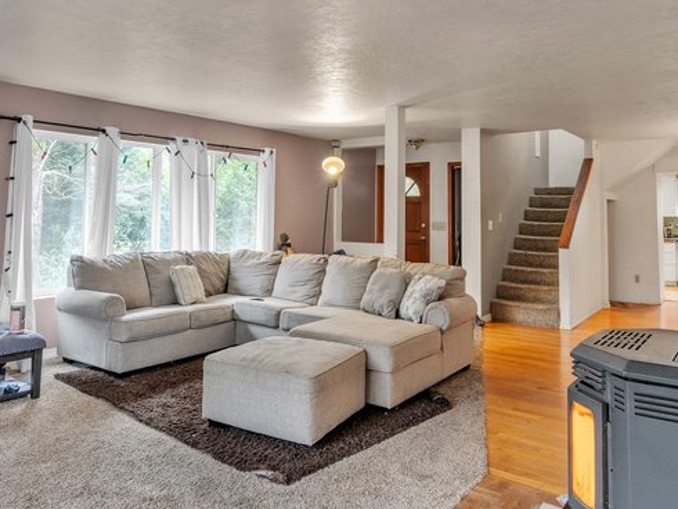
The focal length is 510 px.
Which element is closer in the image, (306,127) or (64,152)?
(64,152)

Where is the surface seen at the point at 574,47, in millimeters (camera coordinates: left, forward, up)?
(-1502, 3335, 1320)

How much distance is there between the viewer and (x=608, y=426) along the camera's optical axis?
1.29m

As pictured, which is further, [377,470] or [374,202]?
[374,202]

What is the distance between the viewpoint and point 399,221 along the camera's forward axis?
505cm

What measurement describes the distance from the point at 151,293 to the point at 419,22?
313 centimetres

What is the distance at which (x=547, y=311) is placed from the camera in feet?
20.1

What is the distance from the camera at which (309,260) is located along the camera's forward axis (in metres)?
4.97

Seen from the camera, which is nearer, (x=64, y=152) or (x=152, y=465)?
(x=152, y=465)

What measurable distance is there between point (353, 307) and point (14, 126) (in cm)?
322

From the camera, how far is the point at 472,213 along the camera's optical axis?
6098mm

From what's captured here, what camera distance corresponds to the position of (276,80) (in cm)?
409

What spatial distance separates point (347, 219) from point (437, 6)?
209 inches

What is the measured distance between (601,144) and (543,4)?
18.0 ft

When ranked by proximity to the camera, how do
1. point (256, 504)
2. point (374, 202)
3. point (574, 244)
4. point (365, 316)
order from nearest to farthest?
1. point (256, 504)
2. point (365, 316)
3. point (574, 244)
4. point (374, 202)

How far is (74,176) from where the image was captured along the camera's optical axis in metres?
4.63

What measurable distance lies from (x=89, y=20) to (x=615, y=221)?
7.93 m

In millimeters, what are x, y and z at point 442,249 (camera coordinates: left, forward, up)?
(-1482, 7414, 66)

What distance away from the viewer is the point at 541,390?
3685 millimetres

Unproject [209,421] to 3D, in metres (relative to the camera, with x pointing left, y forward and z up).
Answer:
(0.74, 2.85, -0.96)

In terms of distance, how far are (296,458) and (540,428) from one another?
148 centimetres

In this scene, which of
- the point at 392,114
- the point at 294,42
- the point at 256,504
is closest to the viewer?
the point at 256,504

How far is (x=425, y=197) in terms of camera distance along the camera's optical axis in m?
7.61
